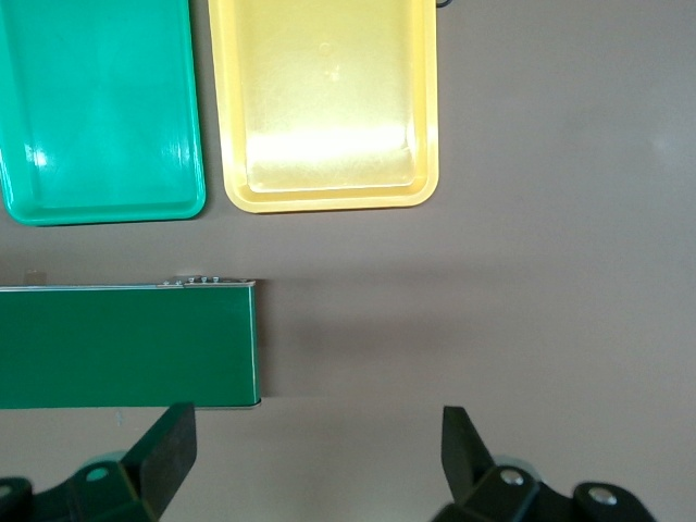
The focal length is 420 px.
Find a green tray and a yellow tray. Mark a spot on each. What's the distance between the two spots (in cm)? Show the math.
Green tray: pixel (144, 345), depth ~ 50.3 cm
Yellow tray: pixel (327, 82), depth ~ 52.3 cm
Offset in the image plane ~ 39.2 cm
Depth offset = 52.3 - 50.3 = 2.0 cm
Straight-line distance = sqrt(offset in the image plane**2 + depth offset**2) = sqrt(39.2**2 + 2.0**2) = 39.3 cm
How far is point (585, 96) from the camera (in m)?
0.527
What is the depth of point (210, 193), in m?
0.543
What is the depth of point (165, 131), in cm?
53.0
